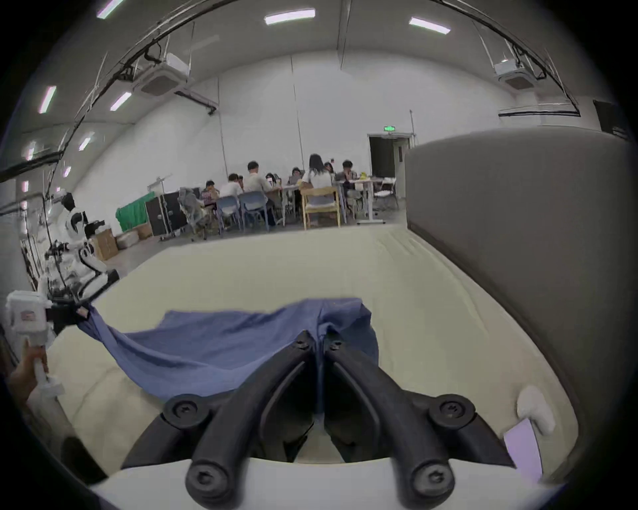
i need the depth for the point at (418, 167)
Tell me briefly.
Answer: The depth is 2.8 feet.
Is the camera more than 2 feet away from the point at (217, 245)?
Answer: yes
Which one is farther, camera-wise: the point at (250, 149) or the point at (269, 210)? Tell me briefly.
Answer: the point at (250, 149)
Which would the camera see as farther away: the point at (322, 254) or the point at (381, 115)? Tell me briefly.
Answer: The point at (381, 115) is the farther one.
Estimate how far the point at (322, 254) lies from the point at (381, 115) in the physical scene. Tell me briefly.
Answer: Just about 20.0 feet.
distance camera the point at (317, 186)
Tell me briefly.
Answer: Roughly 8.8 feet.
How far are the point at (217, 245) and the point at (250, 149) from each other? Tell me briefly.
Answer: Roughly 17.5 feet in a straight line.
